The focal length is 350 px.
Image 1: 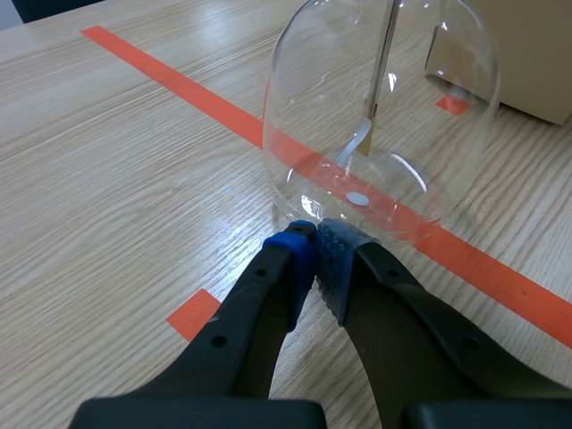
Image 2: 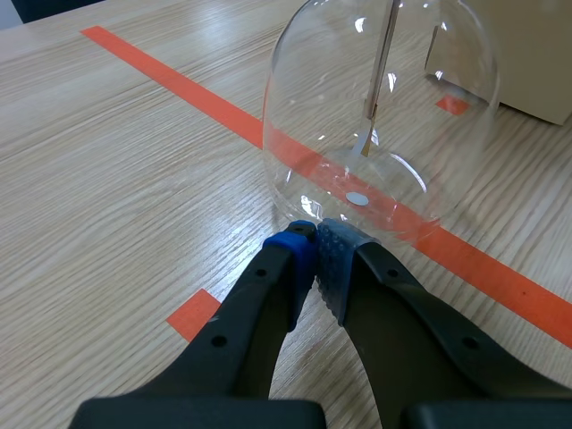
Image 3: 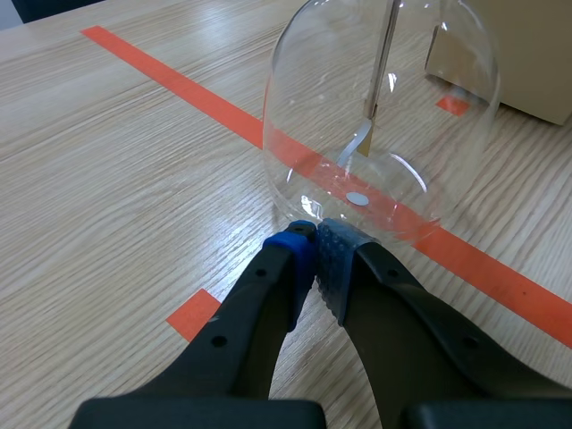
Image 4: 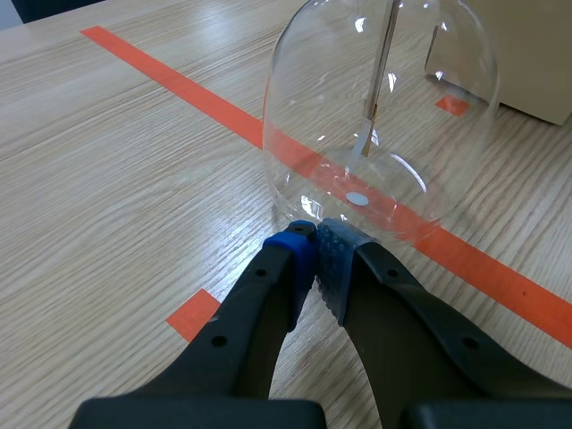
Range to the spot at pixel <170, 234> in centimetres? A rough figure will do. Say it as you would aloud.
seventeen centimetres

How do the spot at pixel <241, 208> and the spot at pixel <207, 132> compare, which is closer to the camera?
the spot at pixel <241, 208>

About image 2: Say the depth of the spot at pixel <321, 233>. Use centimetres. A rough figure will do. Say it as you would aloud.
twelve centimetres

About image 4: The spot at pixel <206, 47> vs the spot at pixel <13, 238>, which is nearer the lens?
the spot at pixel <13, 238>

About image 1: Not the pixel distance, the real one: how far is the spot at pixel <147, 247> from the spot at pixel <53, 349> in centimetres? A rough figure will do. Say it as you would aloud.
six centimetres

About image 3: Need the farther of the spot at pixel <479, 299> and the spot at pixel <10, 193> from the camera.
the spot at pixel <10, 193>

